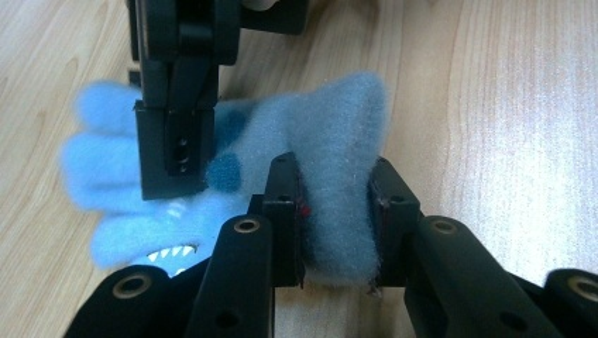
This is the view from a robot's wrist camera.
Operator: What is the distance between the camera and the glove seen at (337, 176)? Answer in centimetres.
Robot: Maybe 8.4 centimetres.
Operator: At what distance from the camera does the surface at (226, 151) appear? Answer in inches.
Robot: About 4.1 inches from the camera.
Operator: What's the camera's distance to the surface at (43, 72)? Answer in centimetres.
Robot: I'd say 21.3 centimetres.
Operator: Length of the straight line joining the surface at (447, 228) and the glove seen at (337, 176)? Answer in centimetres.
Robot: The distance is about 3.0 centimetres.
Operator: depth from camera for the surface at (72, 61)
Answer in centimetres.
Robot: 20.7 centimetres.
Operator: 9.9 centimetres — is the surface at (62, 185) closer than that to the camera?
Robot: nope
